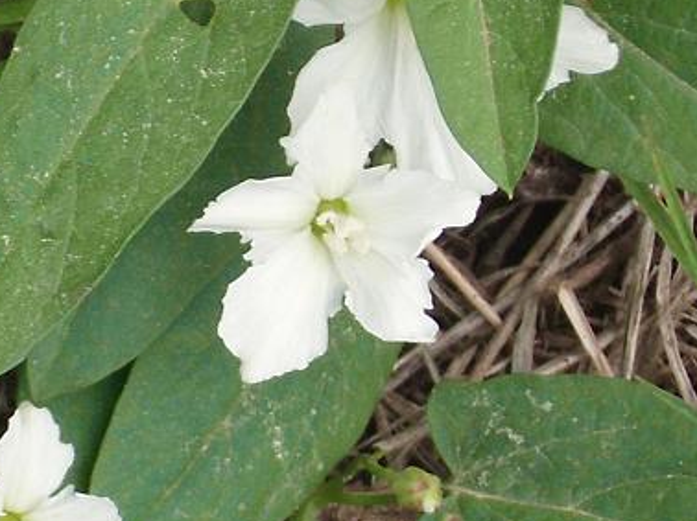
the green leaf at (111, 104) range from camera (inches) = 9.2
